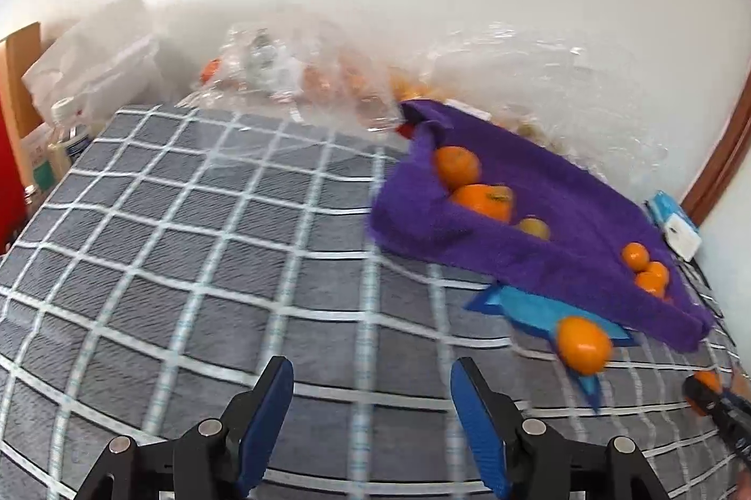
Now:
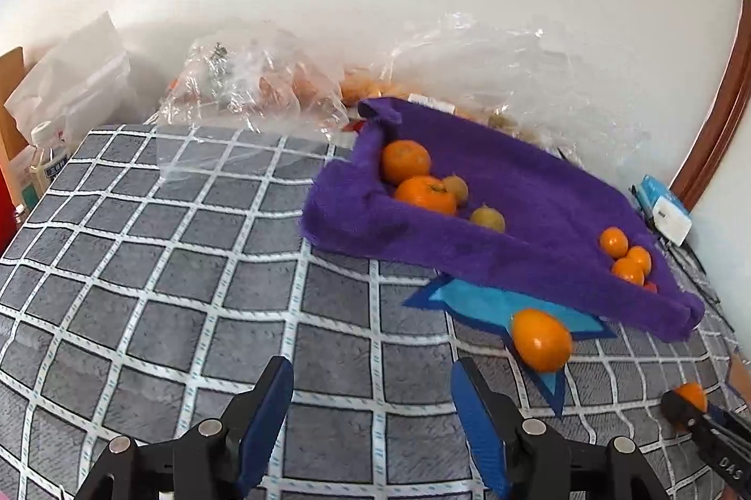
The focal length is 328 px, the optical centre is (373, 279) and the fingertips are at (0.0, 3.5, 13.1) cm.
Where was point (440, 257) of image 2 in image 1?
[495, 264]
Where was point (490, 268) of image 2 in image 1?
[542, 276]
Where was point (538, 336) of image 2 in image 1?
[582, 342]
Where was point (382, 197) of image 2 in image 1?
[451, 202]
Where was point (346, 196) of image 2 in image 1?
[417, 199]
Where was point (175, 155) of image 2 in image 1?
[218, 141]
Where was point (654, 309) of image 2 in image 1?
[672, 321]
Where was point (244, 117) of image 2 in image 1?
[289, 108]
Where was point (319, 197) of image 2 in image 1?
[389, 197]
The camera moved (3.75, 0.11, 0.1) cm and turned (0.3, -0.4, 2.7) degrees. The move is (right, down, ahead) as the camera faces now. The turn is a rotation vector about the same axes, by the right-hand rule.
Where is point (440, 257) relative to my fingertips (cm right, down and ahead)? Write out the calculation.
In image 1: (495, 264)
Lens distortion: too large to triangulate
Depth by eye ≈ 19.4 cm
Right of the camera ≈ 4.1 cm
Down from the camera ≈ -1.4 cm
Offset = (right, down, depth) - fingertips = (4.1, -1.4, 19.4) - (0.0, 3.5, 13.1) = (4.1, -4.9, 6.3) cm
Would the fingertips close on that exact spot? no
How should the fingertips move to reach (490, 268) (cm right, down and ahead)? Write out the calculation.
In image 1: (542, 276)
Lens distortion: too large to triangulate
Depth by eye ≈ 19.3 cm
Right of the camera ≈ 7.2 cm
Down from the camera ≈ -0.7 cm
Offset = (right, down, depth) - fingertips = (7.2, -0.7, 19.3) - (0.0, 3.5, 13.1) = (7.2, -4.2, 6.2) cm
Would the fingertips close on that exact spot? no
